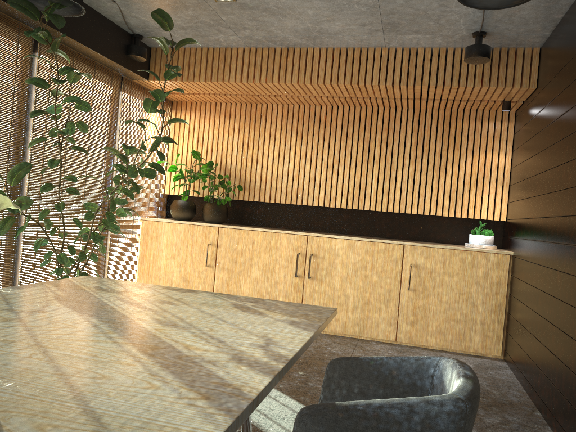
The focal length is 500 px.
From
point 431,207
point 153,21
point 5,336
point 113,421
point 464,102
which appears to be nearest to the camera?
point 113,421

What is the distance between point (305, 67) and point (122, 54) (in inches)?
85.1

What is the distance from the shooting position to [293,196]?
7135mm

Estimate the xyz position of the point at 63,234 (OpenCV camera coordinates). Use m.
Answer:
(-2.25, 0.19, 4.99)

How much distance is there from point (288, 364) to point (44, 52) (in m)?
4.54

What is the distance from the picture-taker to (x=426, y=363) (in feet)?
7.20

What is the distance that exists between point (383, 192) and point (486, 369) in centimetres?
259

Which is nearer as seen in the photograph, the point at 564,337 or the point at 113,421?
the point at 113,421

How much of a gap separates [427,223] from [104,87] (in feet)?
14.9

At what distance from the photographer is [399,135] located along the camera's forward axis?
22.9 feet

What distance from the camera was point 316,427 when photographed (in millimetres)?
1704

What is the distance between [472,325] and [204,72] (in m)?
4.52

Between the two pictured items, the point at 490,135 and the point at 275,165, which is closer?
the point at 490,135

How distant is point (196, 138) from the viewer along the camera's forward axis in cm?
752

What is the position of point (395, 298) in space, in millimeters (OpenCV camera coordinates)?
(1327, 1020, 6175)

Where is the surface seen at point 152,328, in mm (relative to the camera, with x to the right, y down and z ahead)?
(-602, 499, 2218)

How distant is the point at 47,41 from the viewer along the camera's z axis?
168 inches

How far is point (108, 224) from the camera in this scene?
5.24 metres

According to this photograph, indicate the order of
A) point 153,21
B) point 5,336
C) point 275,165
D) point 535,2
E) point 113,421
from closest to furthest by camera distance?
point 113,421 → point 5,336 → point 535,2 → point 153,21 → point 275,165

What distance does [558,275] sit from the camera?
400cm

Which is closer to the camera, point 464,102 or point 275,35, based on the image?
point 275,35

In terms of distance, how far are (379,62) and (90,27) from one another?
3.21 m

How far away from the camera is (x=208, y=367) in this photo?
1.74 meters
